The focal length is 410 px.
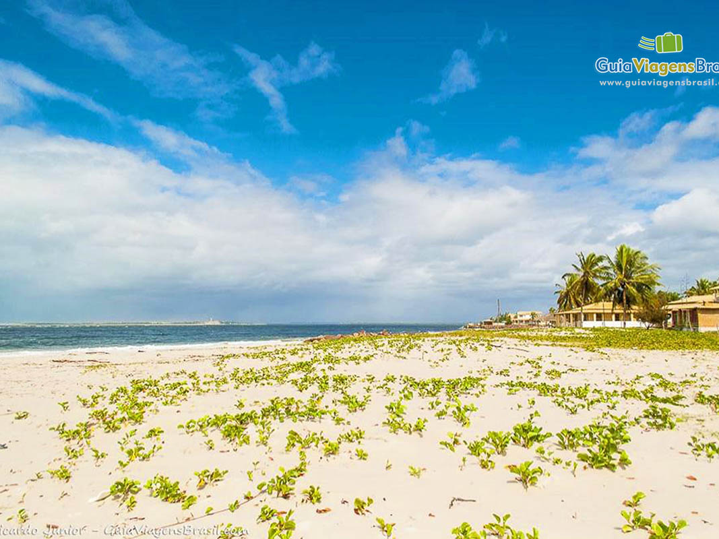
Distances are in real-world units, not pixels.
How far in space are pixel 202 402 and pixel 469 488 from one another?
21.9 ft

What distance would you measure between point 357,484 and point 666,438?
500 cm

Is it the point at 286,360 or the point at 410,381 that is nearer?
the point at 410,381

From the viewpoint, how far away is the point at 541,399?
8.88m

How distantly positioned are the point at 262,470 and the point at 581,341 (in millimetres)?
24131

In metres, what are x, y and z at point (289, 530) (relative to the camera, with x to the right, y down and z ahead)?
(-0.68, 2.57, 4.07)

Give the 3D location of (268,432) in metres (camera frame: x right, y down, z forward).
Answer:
(-1.50, 2.72, 6.90)

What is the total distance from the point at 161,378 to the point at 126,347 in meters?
29.4

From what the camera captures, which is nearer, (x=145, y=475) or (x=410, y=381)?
(x=145, y=475)

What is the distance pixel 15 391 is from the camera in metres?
11.6

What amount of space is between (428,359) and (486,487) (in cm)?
1154

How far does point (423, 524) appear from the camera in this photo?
4.14 m

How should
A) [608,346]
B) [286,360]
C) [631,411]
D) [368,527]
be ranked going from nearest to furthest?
[368,527], [631,411], [286,360], [608,346]

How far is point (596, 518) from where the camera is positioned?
4101mm

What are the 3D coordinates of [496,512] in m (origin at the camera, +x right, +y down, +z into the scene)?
(1.47, 2.60, 4.33)

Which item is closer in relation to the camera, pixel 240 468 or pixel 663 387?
pixel 240 468

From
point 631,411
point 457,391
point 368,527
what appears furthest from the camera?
point 457,391

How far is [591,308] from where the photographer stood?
225ft

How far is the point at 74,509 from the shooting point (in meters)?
4.77

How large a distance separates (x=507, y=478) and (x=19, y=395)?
11978mm

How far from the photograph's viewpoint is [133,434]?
708 centimetres

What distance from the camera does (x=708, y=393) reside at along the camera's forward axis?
915cm

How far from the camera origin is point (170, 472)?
563 cm
